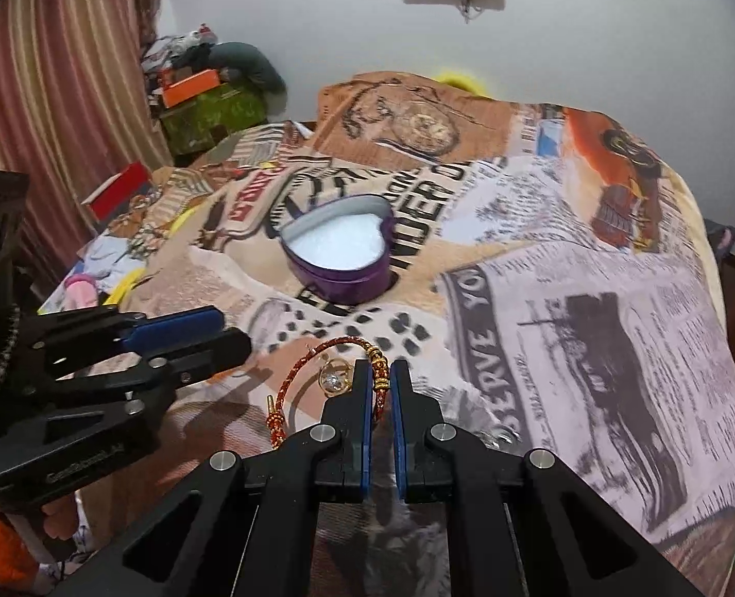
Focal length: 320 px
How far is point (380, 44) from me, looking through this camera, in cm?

108.1 centimeters

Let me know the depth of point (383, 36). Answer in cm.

104.5 centimeters

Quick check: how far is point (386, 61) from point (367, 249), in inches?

53.6 inches

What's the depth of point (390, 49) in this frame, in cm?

108.6 centimeters

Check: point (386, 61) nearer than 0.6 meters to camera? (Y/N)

N

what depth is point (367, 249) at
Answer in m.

0.249 meters

